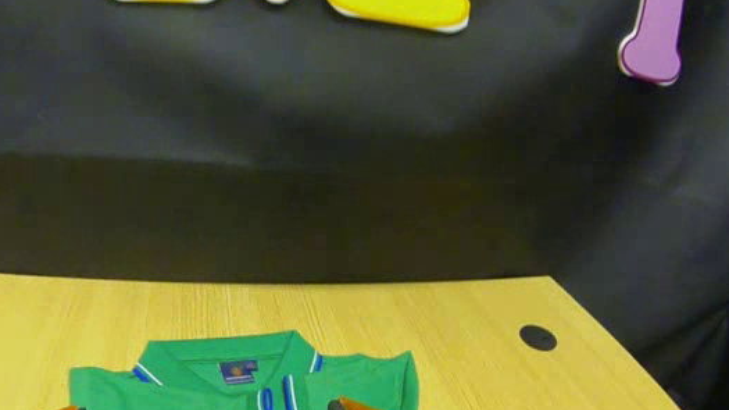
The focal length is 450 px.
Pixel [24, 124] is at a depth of 268 mm.
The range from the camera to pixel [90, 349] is 321 mm.
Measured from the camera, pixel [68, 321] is 337 mm away.
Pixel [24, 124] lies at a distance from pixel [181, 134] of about 133 mm.
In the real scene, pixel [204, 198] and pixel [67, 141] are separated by 129 mm, point to point.
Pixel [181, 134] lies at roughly 321 mm from the camera.
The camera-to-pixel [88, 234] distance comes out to 324 mm.
